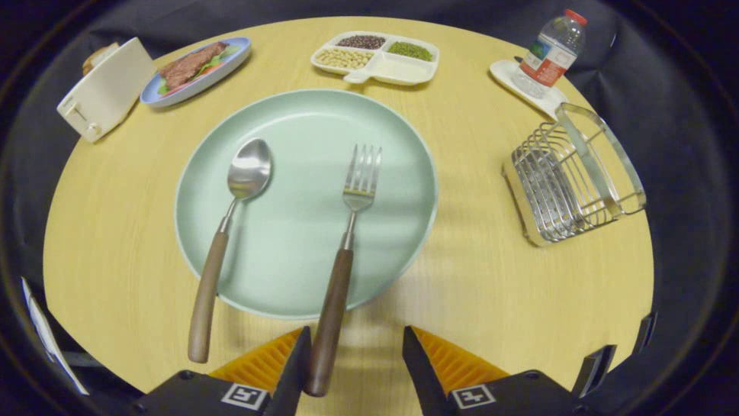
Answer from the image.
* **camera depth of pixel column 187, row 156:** 0.21 metres
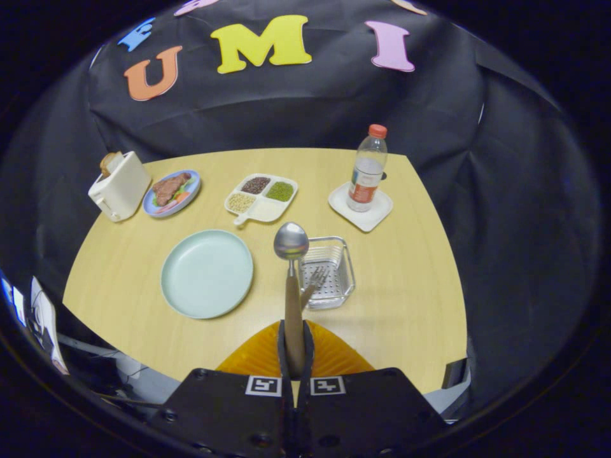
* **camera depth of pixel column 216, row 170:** 0.62 metres
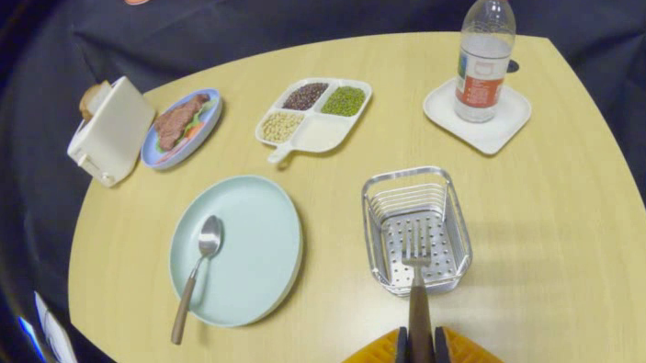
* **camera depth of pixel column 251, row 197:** 0.39 metres
